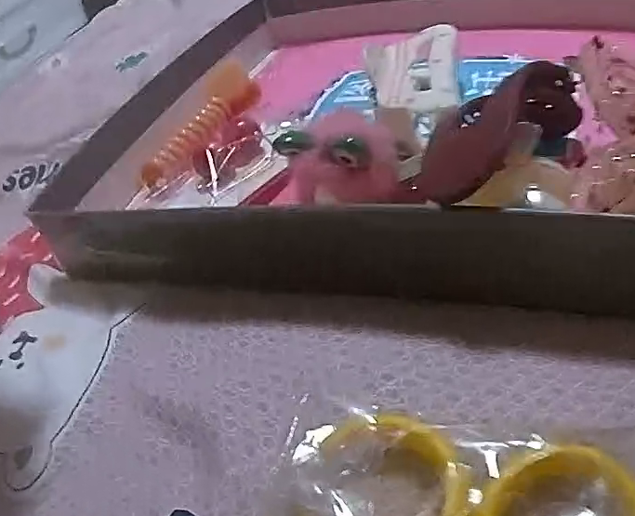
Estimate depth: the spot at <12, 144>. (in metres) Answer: 0.409 m
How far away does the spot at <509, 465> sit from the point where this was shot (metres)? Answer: 0.106 m
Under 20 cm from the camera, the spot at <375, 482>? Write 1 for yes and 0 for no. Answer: 1
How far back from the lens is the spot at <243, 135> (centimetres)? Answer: 23.9 cm
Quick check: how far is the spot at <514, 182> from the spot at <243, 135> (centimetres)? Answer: 12.8 cm
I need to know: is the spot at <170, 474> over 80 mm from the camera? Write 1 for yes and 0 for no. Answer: 1
